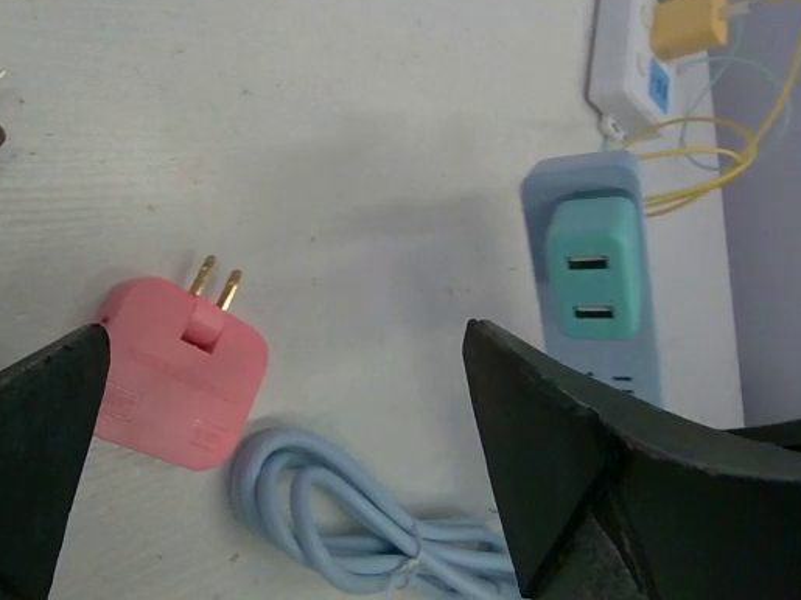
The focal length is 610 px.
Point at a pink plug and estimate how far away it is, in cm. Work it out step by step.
Position in the image: (182, 375)
Edges: (181, 288), (181, 465)
Size in pixels = 465 - 288 = 177 px
Physical size ≈ 6.1 cm
Distance = focal length * physical size / size in pixels = 610 * 6.1 / 177 = 21.0 cm
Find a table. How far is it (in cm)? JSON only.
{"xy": [280, 10], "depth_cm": 26.8}
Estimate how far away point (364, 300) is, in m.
0.290
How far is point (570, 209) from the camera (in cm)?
21.0
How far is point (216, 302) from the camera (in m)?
0.234
